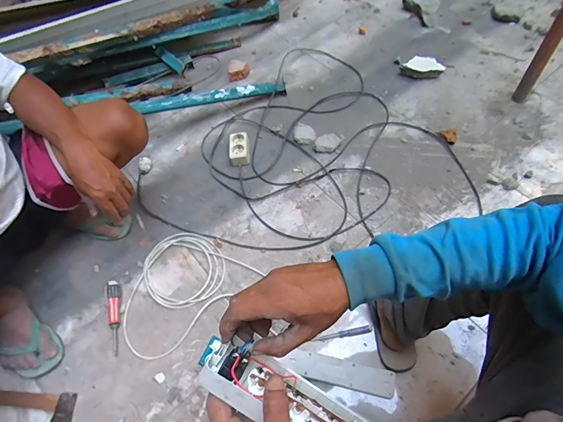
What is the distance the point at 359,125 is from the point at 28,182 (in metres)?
0.900

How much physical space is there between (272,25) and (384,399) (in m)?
1.450

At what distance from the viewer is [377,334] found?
782 mm

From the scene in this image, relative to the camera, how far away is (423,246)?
1.170 ft

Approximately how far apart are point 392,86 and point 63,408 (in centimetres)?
129.3

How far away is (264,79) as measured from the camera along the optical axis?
1.290 metres

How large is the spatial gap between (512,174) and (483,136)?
16.2cm

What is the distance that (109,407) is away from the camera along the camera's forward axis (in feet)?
2.580

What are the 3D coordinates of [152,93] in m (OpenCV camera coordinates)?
(-0.427, -0.392, 1.191)

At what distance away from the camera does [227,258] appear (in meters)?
0.934

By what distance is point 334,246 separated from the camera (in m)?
0.905

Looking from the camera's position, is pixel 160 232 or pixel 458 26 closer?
pixel 160 232

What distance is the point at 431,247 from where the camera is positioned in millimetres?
353

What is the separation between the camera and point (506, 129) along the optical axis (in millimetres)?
1065

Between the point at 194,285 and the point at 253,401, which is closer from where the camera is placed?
the point at 253,401

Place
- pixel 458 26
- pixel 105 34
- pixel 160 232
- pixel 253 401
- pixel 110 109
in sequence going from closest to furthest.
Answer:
pixel 253 401
pixel 110 109
pixel 160 232
pixel 105 34
pixel 458 26

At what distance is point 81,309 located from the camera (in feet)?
3.007

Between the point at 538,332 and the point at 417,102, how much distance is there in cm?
92.5

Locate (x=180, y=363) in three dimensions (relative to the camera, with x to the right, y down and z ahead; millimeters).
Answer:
(-230, 350, 813)

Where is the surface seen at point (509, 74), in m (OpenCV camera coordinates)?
(0.839, -0.505, 1.221)

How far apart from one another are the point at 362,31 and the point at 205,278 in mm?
1172

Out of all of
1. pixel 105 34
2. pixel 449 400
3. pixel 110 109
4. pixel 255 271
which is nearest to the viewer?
pixel 449 400

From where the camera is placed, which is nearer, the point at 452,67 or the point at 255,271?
the point at 255,271
